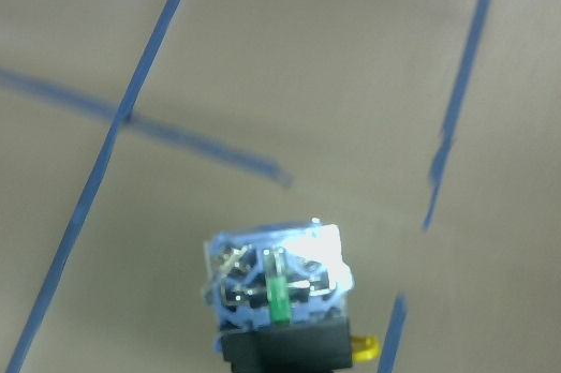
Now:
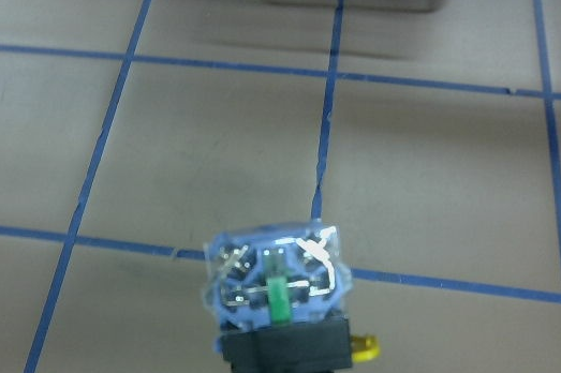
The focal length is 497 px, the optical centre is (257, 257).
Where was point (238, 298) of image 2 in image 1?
moved
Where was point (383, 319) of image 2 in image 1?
[553, 36]
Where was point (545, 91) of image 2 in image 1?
out of view
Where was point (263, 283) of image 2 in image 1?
moved
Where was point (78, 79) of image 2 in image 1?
out of view
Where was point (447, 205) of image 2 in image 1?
out of view
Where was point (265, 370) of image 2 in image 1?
moved
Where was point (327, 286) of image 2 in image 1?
moved
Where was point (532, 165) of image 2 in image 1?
out of view
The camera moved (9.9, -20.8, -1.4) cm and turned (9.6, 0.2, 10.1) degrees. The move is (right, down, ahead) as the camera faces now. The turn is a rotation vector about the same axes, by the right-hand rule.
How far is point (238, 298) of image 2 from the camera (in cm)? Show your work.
Same point in image 1: it moved, so can't triangulate
Depth by eye ≈ 12.3 cm
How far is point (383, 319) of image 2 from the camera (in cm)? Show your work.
Same point in image 1: (553, 36)
Lens distortion: small
Corrected for the turn = (553, 36) rotated by (-9.6, -0.2, -10.1) degrees = (498, 86)
Shift in y = 86 - 319 = -233 px
Pixels from centre = 86 - 257 = -171 px
Depth = (focal length * move down - pixels from centre * move ahead) / shift = (497 * (-20.8) - (-171) * (-1.4)) / (-233) = (-10337.6 - 239.4) / (-233) = -10577 / (-233) = 45.4 cm
